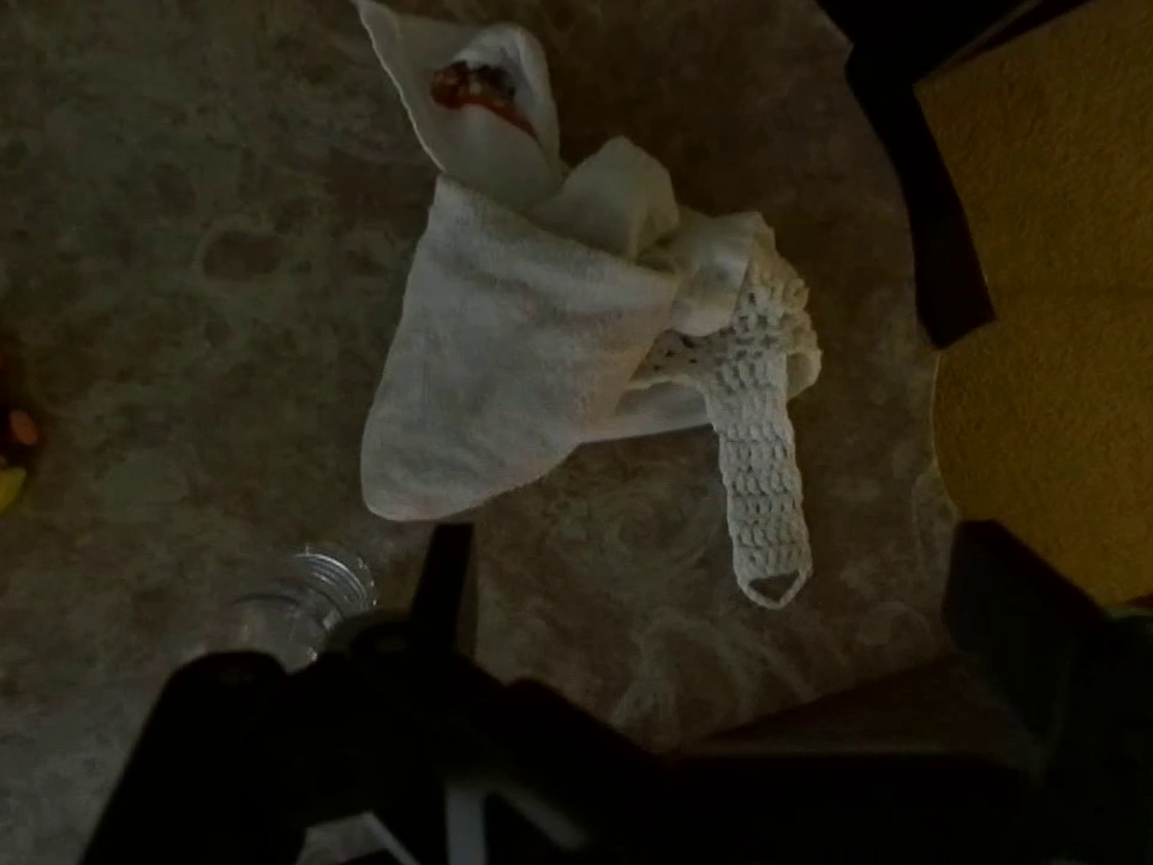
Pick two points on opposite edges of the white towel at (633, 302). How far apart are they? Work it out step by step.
Real size ~ 21.2 cm
Edges: (404, 304), (805, 301)
Size in pixels = sqrt((805 - 404)**2 + (304 - 301)**2) = 401 px
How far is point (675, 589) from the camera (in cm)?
50.0
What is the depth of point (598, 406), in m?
0.43
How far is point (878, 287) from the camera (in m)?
0.50
